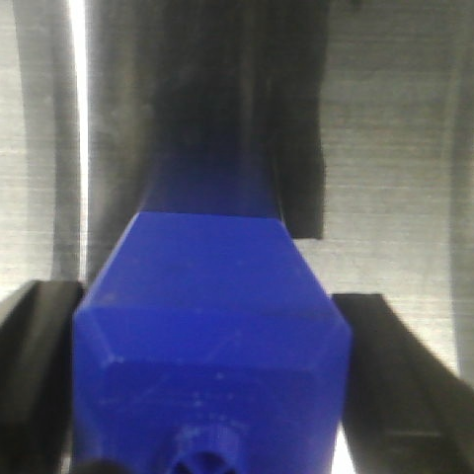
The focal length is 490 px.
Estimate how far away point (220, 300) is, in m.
0.085
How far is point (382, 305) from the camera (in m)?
0.102
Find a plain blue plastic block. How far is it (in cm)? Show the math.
Pixel: (213, 341)
Edge pixels: (75, 341), (349, 347)
Span in pixels = sqrt((349 - 75)^2 + (347 - 341)^2) = 274 px
Actual span: about 4.5 cm
Depth = focal length * actual span / span in pixels = 490 * 4.5 / 274 = 8.0 cm
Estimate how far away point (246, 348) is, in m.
0.076
